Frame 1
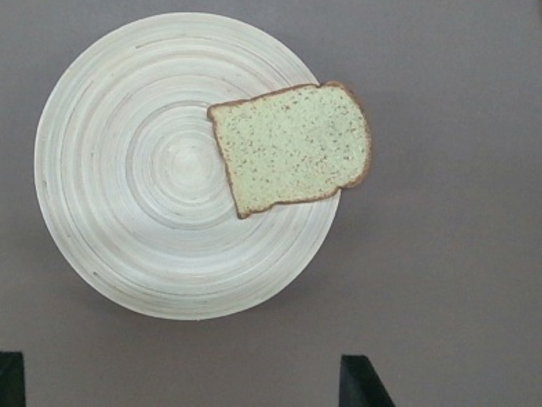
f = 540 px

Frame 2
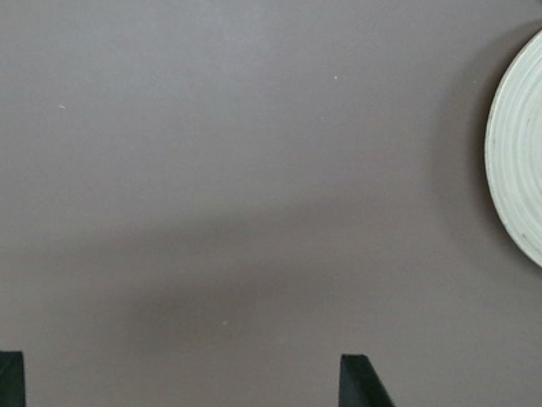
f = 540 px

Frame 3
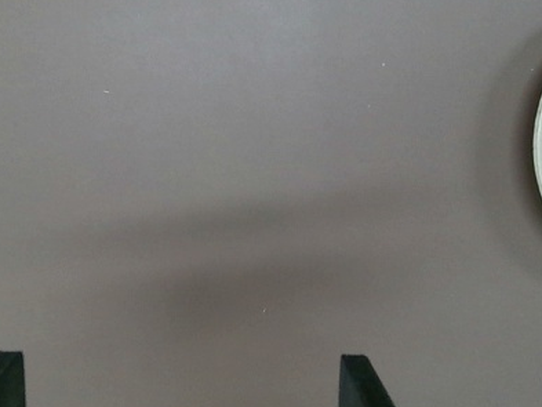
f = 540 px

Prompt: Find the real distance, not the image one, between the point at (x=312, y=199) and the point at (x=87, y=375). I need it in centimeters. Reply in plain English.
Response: A string stretched from the point at (x=312, y=199) to the point at (x=87, y=375) would measure 31.2 cm.

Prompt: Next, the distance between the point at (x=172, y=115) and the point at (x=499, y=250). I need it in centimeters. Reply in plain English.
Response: Measured point to point, the point at (x=172, y=115) and the point at (x=499, y=250) are 36.2 cm apart.

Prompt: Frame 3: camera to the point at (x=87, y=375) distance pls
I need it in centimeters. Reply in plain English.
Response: The point at (x=87, y=375) lies at roughly 58.2 cm from the camera.

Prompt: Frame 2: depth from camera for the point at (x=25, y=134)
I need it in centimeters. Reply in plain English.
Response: The point at (x=25, y=134) sits 51.7 cm from the camera.

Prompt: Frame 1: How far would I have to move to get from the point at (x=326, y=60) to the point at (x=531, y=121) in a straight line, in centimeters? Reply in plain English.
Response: The estimated distance from the point at (x=531, y=121) to the point at (x=326, y=60) is 22.3 cm.

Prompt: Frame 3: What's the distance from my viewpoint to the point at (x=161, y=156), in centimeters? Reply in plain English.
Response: Relative to the camera, the point at (x=161, y=156) sits at a depth of 53.5 cm.

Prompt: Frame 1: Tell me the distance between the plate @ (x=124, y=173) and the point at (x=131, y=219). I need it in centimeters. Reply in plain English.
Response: The straight-line distance between the plate @ (x=124, y=173) and the point at (x=131, y=219) is 4.8 cm.

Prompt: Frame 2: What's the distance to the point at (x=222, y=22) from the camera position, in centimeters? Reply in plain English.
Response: The point at (x=222, y=22) appears at a camera distance of 52.3 cm.

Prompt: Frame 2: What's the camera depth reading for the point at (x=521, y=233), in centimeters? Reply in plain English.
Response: The picture puts the point at (x=521, y=233) at a depth of 58.9 cm.

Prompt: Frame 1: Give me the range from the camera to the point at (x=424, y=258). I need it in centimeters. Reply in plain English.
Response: Looking through the camera, the point at (x=424, y=258) is about 58.9 cm away.

